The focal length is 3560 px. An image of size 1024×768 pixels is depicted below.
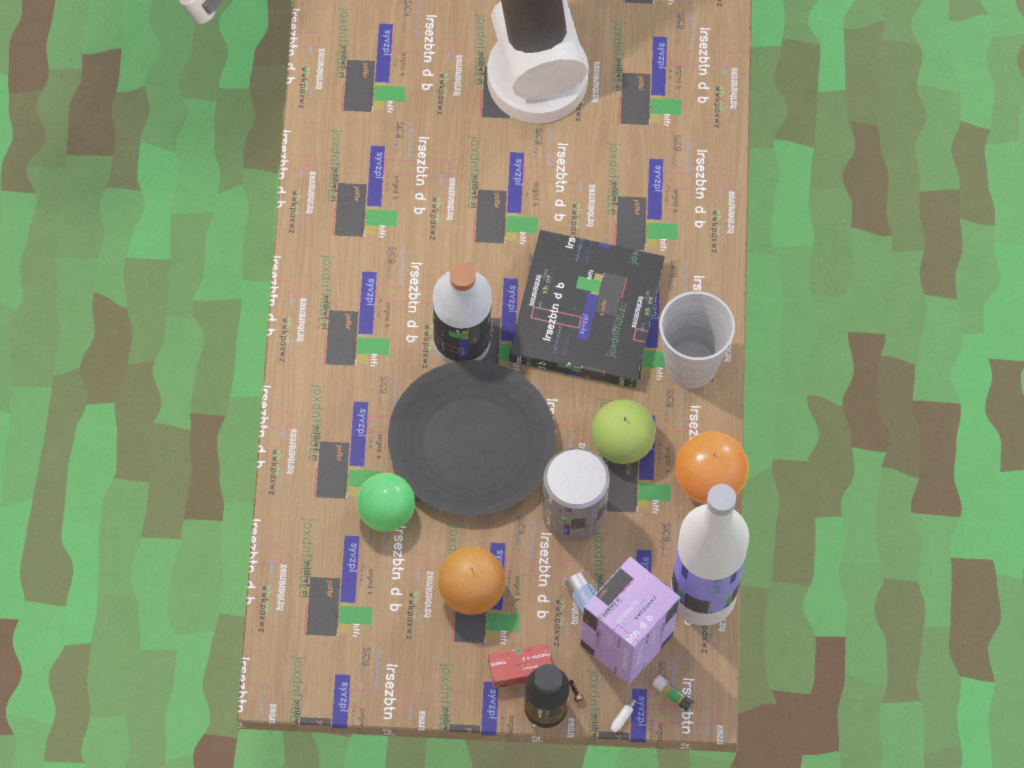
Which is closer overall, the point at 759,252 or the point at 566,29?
the point at 566,29

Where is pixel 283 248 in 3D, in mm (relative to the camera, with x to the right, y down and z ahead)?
(-271, -161, 4226)

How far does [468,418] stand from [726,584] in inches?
15.63

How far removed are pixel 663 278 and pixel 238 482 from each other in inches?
36.35

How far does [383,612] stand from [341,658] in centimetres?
7.2

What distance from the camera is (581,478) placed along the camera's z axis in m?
3.997

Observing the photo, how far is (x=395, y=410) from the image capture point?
4122mm

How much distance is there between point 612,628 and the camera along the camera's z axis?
3.907 m

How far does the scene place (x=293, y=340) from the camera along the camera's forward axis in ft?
13.709

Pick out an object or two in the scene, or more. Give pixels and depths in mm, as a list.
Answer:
- battery [673, 693]: 3999 mm
- box [516, 664]: 4001 mm

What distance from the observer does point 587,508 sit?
3.991 metres

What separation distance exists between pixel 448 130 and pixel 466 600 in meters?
0.625

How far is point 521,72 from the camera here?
418.7 cm

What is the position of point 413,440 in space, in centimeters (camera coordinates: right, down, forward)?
(-11.4, 6.5, 412.1)

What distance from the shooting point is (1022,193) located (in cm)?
510.6

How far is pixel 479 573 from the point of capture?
3.993m

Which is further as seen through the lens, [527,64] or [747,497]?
[747,497]

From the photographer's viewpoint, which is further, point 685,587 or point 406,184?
point 406,184
